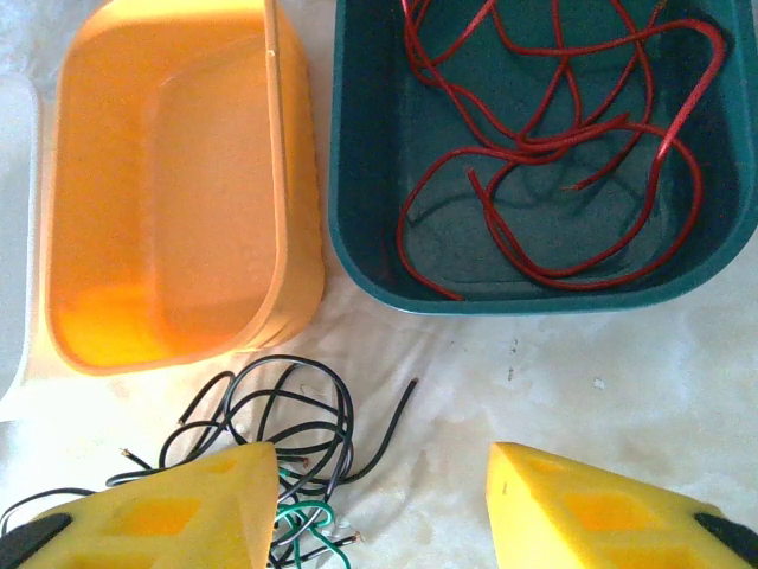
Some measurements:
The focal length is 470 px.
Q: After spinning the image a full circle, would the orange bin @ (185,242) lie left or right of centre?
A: left
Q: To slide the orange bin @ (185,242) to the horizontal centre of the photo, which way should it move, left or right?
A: right
